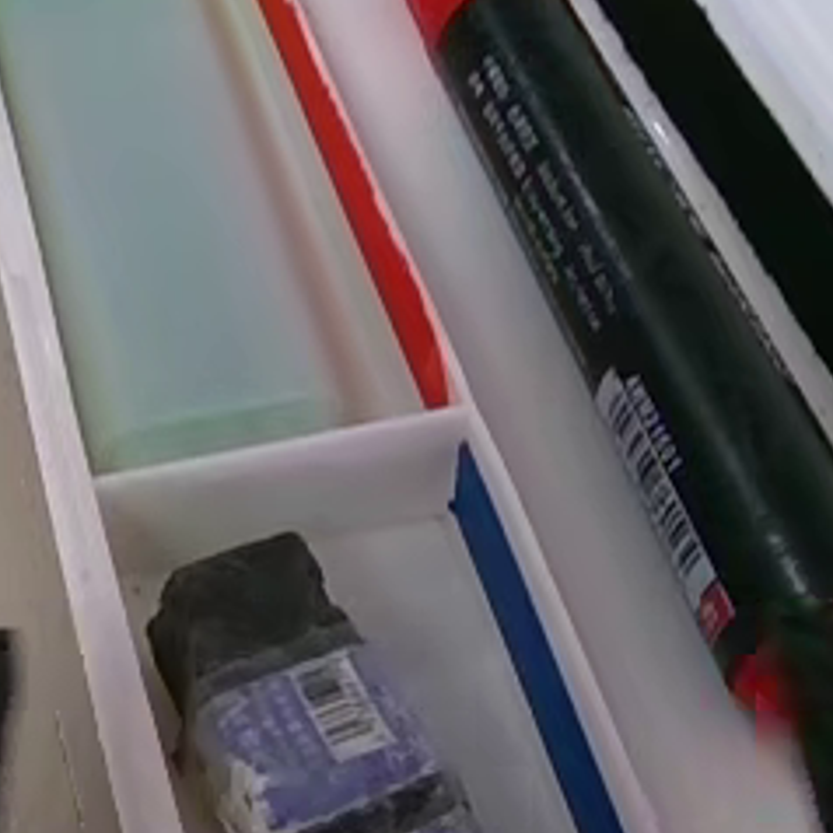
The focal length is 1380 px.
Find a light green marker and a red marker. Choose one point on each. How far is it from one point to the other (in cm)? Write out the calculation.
Light green marker: pixel (131, 145), depth ≈ 15.5 cm
Red marker: pixel (642, 351), depth ≈ 13.6 cm
Gap across the image ≈ 5.9 cm
Depth gap = 15.5 − 13.6 = 1.9 cm
Total distance = √(gap across the image² + depth gap²) = √(5.9² + 1.9²) = 6.2 cm
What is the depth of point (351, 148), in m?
0.151
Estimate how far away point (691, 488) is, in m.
0.129
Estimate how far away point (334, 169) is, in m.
0.155
